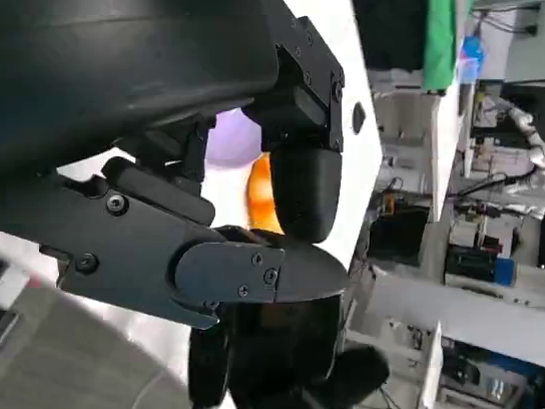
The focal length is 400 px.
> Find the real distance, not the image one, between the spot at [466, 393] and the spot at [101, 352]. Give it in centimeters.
416.6 cm
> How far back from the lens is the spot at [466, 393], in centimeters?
411.1 cm
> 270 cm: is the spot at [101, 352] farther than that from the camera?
no
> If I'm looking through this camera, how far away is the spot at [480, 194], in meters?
2.397 m
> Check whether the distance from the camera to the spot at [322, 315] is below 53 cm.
yes
